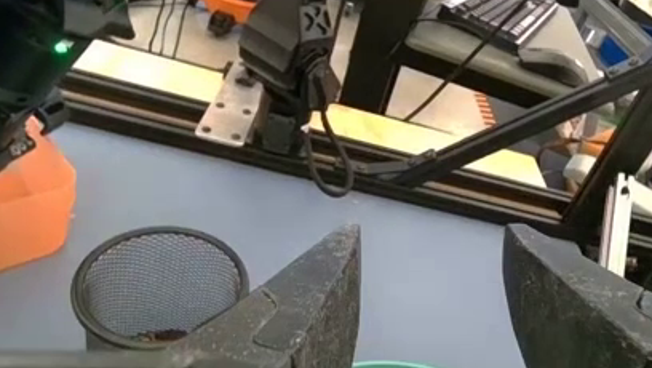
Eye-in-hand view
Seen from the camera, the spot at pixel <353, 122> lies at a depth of 65 centimeters.
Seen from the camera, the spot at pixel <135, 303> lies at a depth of 30 centimeters.
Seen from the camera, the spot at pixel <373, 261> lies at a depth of 49 centimeters.
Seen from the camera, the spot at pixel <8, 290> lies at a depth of 39 centimeters.
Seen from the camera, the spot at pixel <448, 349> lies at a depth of 43 centimeters.
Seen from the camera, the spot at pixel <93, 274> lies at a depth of 30 centimeters.
